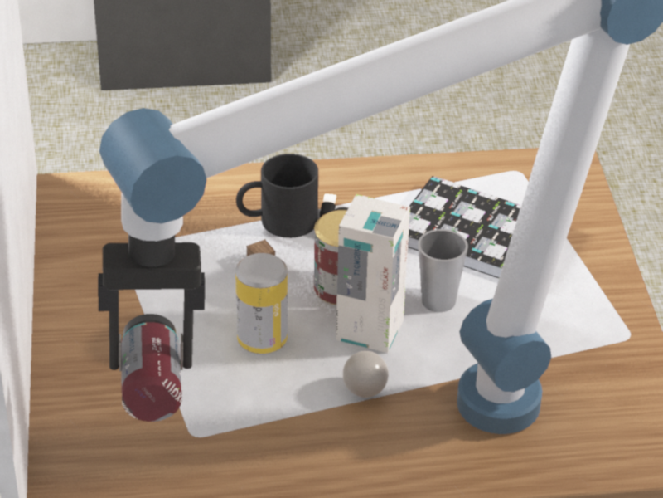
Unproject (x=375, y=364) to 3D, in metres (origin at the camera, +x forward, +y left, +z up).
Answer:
(2.189, -0.055, -0.144)

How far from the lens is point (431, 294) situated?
2.325 meters

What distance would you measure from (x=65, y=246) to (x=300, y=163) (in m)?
0.345

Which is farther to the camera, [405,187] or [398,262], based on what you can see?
[405,187]

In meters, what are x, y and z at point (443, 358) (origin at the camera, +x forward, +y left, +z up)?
(2.277, -0.145, -0.142)

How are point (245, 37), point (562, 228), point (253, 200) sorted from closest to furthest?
point (562, 228), point (253, 200), point (245, 37)

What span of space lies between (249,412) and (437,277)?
1.019 feet

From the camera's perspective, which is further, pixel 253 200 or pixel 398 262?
pixel 253 200

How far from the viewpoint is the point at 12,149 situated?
7.122 ft

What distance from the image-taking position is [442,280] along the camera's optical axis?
230.1cm

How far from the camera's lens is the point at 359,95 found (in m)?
1.763

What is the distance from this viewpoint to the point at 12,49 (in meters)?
2.245

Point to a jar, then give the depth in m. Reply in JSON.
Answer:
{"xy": [151, 368], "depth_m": 1.844}

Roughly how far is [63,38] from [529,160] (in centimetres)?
214.5

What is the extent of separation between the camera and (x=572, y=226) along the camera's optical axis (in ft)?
8.167

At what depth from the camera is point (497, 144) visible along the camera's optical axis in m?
4.181

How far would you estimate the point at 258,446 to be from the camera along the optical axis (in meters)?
2.154

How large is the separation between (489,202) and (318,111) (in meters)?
0.783

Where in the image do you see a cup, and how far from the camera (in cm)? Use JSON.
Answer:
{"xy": [441, 268], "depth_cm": 228.5}
